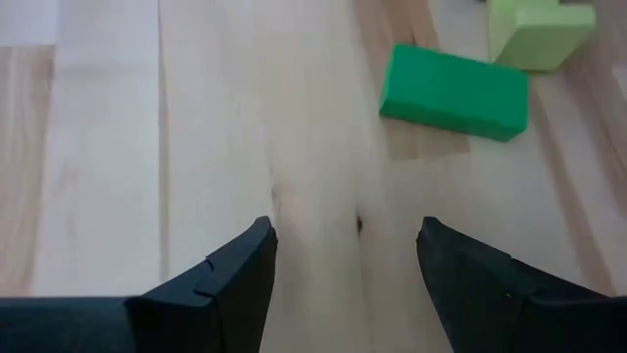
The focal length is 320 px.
Is the lime-green block at pixel (539, 32) on the gripper's right or left side?
right
Is the gap between the fingertips and the green block at pixel (449, 92) smaller than 110 millimetres? Yes or no?
yes
Along the approach direction, how far must the gripper still advance to reach the lime-green block at pixel (539, 32)? Don't use digits.
fifty-four millimetres
